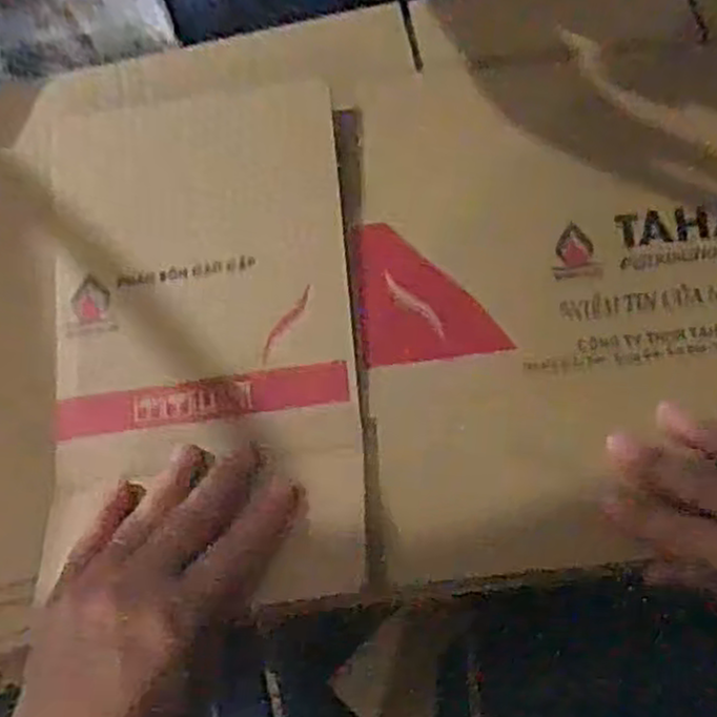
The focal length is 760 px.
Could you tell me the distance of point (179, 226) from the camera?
1.404ft

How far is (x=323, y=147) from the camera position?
0.426 meters

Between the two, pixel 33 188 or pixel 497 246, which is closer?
pixel 497 246

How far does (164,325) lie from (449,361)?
0.144 metres

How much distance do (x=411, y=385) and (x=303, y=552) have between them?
0.096 m

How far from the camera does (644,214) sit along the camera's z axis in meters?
0.383

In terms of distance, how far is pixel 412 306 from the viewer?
390mm

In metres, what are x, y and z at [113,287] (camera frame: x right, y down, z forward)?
(-0.119, -0.032, 0.424)

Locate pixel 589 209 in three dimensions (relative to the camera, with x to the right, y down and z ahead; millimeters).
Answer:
(116, -74, 389)

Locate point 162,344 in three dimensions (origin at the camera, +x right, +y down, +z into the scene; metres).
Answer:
(-0.094, -0.004, 0.409)

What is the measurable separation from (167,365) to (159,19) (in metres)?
0.230

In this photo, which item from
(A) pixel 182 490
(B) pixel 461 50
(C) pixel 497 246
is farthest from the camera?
(B) pixel 461 50

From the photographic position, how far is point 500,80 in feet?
1.397

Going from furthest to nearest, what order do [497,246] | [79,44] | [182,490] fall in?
[79,44], [497,246], [182,490]

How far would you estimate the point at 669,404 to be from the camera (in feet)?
1.113

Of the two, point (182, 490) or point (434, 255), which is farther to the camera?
point (434, 255)

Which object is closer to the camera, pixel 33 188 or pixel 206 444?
pixel 206 444

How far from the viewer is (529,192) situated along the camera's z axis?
39.9 centimetres

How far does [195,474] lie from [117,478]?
0.145 feet

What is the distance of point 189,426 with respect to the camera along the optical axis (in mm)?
388

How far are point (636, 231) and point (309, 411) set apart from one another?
18.5 centimetres

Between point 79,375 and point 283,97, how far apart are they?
177 millimetres

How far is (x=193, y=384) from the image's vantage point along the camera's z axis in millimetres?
398
